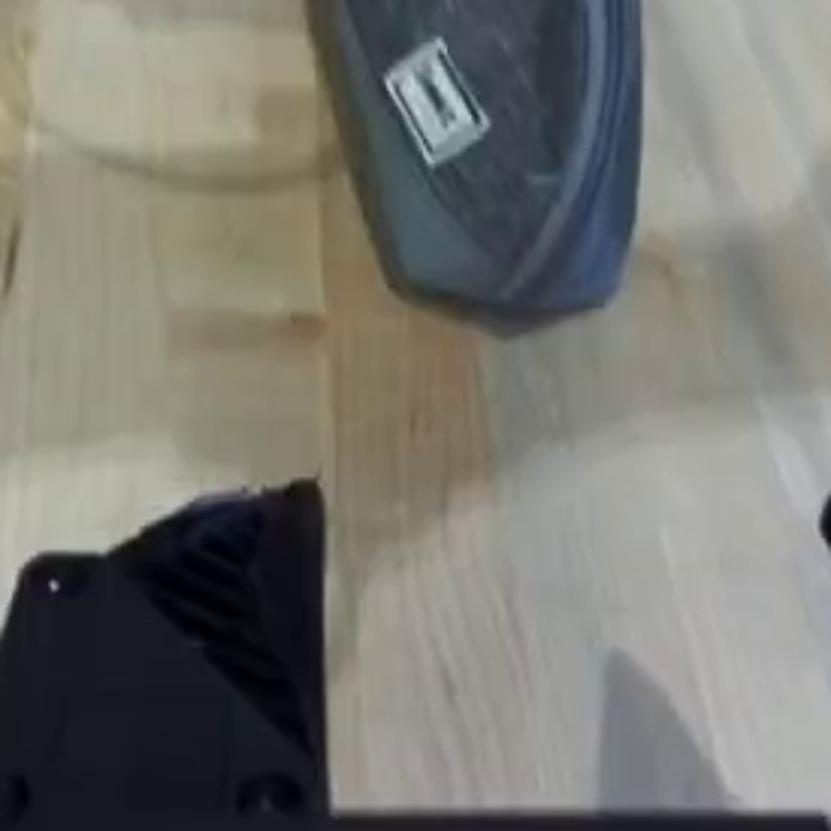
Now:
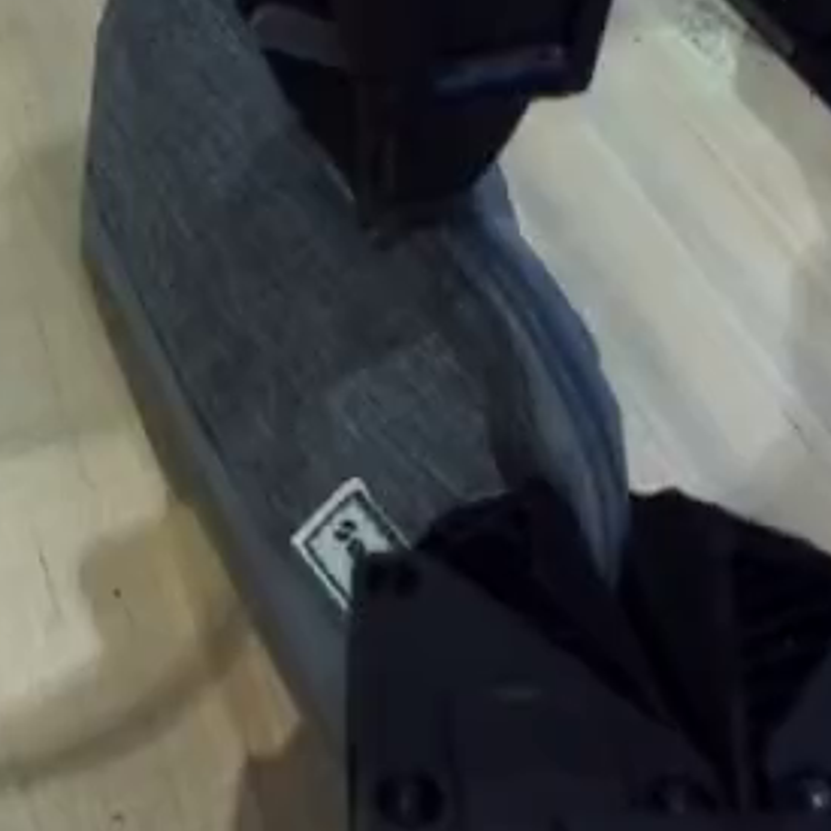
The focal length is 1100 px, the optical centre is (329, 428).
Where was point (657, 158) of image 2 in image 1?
[765, 17]
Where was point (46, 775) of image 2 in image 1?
[189, 196]
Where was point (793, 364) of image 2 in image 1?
[815, 170]
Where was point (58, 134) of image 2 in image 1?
out of view
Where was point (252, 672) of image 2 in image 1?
[342, 194]
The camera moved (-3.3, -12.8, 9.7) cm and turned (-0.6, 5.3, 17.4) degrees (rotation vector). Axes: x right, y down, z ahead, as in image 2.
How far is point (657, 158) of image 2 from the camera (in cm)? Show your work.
Match in image 1: (765, 17)
Lens distortion: small
Corrected for the turn = (765, 17) rotated by (0.6, -5.3, -17.4) degrees = (515, -79)
Shift in y = -79 - 158 = -237 px
Pixels from centre = -79 - 428 = -507 px
Depth = (focal length · move down - pixels from centre · move ahead) / shift = (1100 · (-12.8) - (-507) · 9.7) / (-237) = (-14080 - (-4917.9)) / (-237) = -9162.1 / (-237) = 38.7 cm
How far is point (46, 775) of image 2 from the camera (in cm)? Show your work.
Match in image 1: (189, 196)
Lens distortion: small
Corrected for the turn = (189, 196) rotated by (0.6, -5.3, -17.4) degrees = (19, 249)
Shift in y = 249 - 775 = -526 px
Pixels from centre = 249 - 428 = -179 px
Depth = (focal length · move down - pixels from centre · move ahead) / shift = (1100 · (-12.8) - (-179) · 9.7) / (-526) = (-14080 - (-1736.3)) / (-526) = -12343.7 / (-526) = 23.5 cm
